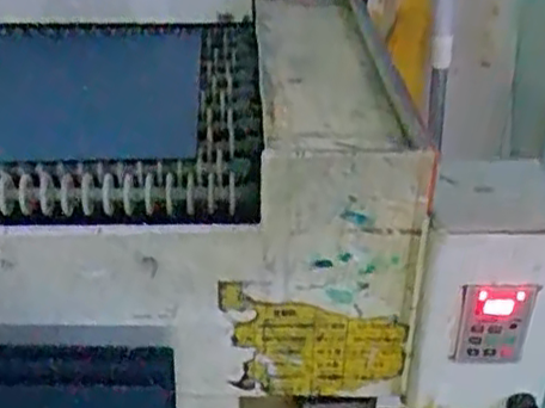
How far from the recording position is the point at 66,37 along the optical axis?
120.5cm

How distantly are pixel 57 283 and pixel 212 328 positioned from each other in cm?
14.5

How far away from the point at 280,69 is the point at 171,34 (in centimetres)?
28.4

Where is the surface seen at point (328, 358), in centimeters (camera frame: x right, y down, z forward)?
(5.1, 14.2, 72.0)

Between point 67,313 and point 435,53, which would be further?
point 435,53

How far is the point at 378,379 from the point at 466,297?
0.384 ft

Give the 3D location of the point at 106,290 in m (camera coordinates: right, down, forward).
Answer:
(-0.146, 0.076, 0.682)

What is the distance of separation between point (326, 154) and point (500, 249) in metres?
0.159

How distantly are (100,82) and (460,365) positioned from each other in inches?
27.87

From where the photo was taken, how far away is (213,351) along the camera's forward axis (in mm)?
726

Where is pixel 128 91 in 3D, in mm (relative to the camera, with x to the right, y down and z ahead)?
(-211, -165, 1148)

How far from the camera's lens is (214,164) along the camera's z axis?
78.2cm

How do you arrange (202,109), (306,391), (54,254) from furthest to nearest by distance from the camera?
1. (202,109)
2. (306,391)
3. (54,254)

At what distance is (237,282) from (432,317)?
0.563 feet

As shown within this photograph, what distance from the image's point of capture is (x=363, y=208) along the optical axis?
2.102 feet

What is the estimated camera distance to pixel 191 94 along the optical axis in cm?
103.7

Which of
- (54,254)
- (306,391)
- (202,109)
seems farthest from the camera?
(202,109)

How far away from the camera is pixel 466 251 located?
64.8 centimetres

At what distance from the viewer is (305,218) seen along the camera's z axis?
65.0 cm

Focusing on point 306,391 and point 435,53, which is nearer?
point 306,391

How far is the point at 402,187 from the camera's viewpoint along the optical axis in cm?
63.1

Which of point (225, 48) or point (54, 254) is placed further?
point (225, 48)

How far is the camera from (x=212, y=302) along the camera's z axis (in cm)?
69.8
